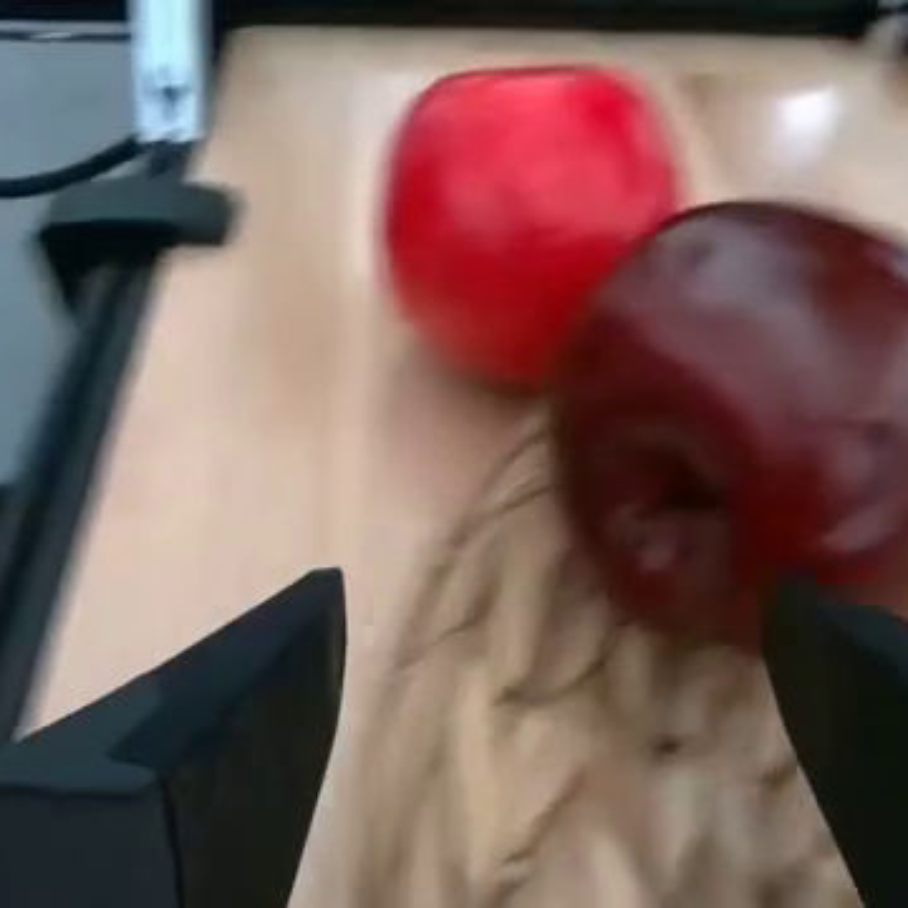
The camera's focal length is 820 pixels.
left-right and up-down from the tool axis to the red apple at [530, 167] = left: 0.2 centimetres / up: 5.2 centimetres
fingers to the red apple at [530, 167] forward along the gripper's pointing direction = 9.4 centimetres
